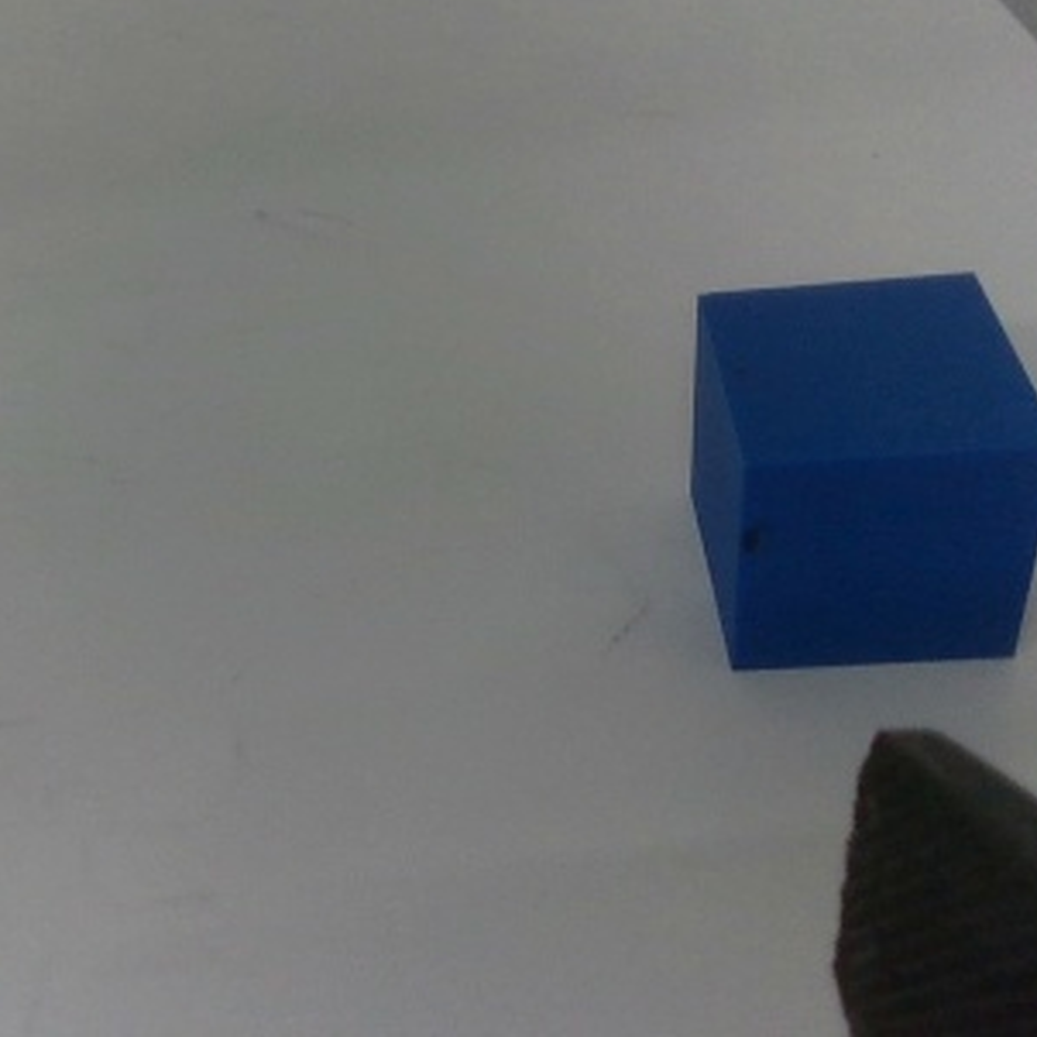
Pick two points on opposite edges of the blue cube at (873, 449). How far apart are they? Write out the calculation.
Actual span ≈ 6.9 cm
Endpoints: (866, 283), (884, 660)
Span in pixels = √((884 - 866)² + (660 - 283)²) = 377 px
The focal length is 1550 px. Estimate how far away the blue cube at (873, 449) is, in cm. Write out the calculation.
Distance from the camera = focal length × actual span / span in pixels = 1550 × 6.9 / 377 = 28.4 cm
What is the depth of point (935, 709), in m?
0.28
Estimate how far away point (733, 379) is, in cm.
27.7
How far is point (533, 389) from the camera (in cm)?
36.1
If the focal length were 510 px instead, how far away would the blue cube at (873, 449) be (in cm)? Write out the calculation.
Distance from the camera = focal length × actual span / span in pixels = 510 × 6.9 / 377 = 9.3 cm
